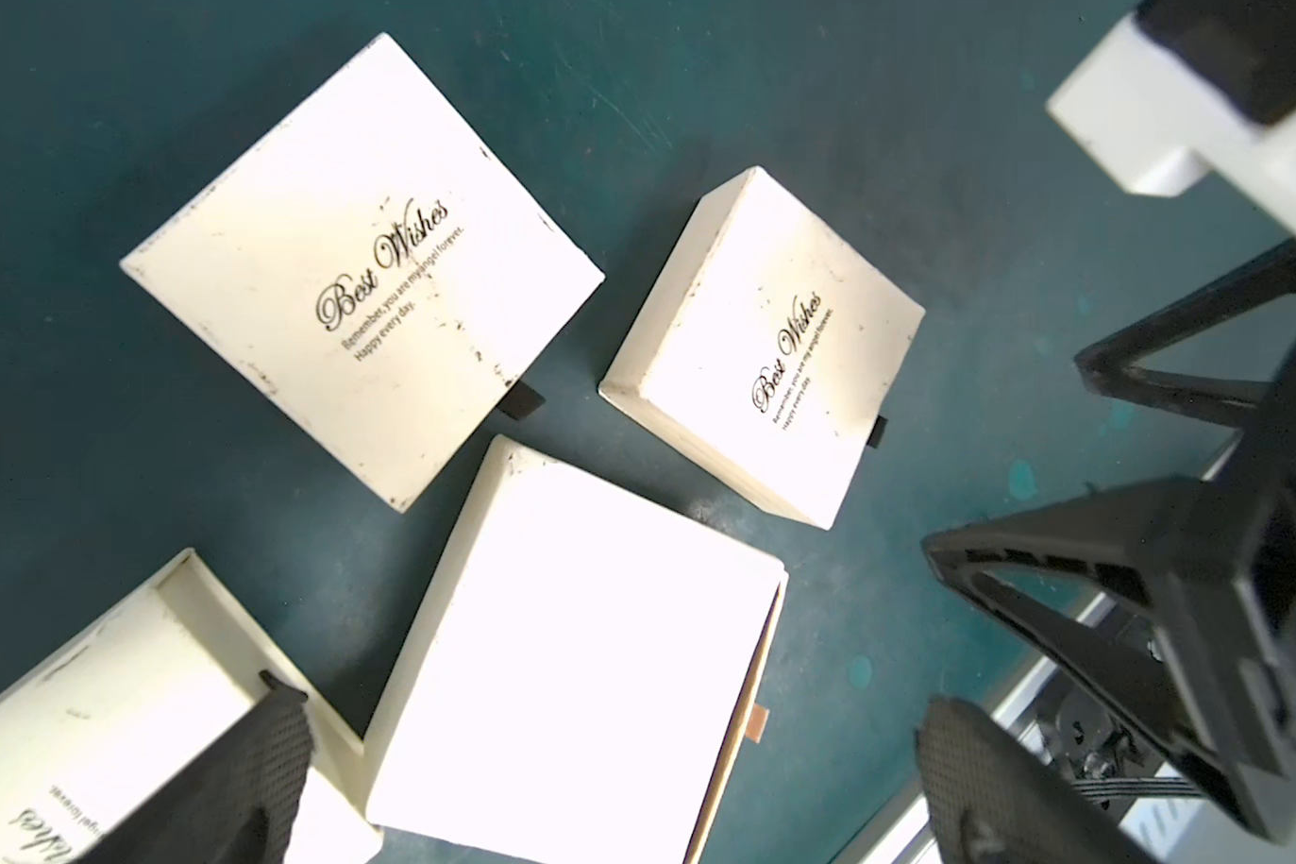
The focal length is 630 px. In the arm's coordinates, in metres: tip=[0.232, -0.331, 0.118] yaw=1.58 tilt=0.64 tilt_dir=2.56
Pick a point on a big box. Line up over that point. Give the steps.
Big box: pixel (581, 665)
Going straight down, the gripper lands at: (518, 609)
Error right in the image ~ 0.016 m
Error up in the image ~ -0.015 m
Image right, in the arm's axes = (cos(yaw), sin(yaw)) = (cos(1.58), sin(1.58)) = (-0.009, 1.000)
Image up, in the arm's axes = (-sin(yaw), cos(yaw)) = (-1.000, -0.009)
Move = error right * image right + error up * image up = 0.016 * (-0.009, 1.000) + (-0.015) * (-1.000, -0.009) = (0.015, 0.016) m
New position = tip + move = (0.232, -0.331) + (0.015, 0.016) = (0.247, -0.315) m
Length of the move = sqrt(0.015**2 + 0.016**2) = 0.022 m
Already lined up (within 0.02 m)? 0.022 >= 0.02, so no
